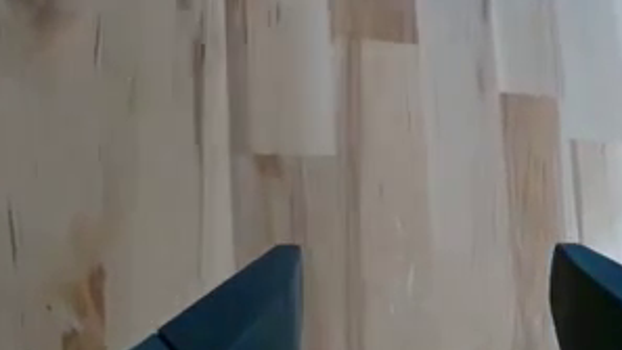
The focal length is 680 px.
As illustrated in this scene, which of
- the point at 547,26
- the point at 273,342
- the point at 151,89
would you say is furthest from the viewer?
the point at 547,26

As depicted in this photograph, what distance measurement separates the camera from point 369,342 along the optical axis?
10.64 inches

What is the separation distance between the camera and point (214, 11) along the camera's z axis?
0.259 meters

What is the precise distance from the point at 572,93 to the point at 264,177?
17.5 centimetres

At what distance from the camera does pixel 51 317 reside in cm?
22.3

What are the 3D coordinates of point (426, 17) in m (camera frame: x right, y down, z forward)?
(0.053, -0.071, 0.301)

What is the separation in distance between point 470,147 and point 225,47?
0.391 feet

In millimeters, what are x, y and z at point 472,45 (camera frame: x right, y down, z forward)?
(76, -61, 311)

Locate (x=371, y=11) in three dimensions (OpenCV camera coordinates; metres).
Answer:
(0.027, -0.070, 0.289)

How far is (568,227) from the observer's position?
324 millimetres

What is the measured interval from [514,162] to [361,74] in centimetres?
8.8

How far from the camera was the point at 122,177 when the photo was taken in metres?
0.238

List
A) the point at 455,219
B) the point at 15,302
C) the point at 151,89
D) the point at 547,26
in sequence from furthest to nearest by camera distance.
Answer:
1. the point at 547,26
2. the point at 455,219
3. the point at 151,89
4. the point at 15,302

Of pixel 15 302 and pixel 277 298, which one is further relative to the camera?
pixel 15 302

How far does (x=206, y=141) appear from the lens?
0.826ft

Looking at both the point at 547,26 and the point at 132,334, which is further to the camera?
the point at 547,26

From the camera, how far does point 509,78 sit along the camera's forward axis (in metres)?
0.319

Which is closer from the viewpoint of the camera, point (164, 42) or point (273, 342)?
point (273, 342)

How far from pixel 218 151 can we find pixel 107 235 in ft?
0.160

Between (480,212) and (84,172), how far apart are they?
167 millimetres

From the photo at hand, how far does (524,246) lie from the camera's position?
0.311 metres

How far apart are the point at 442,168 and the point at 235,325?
0.752 ft

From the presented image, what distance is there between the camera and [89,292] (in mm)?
229
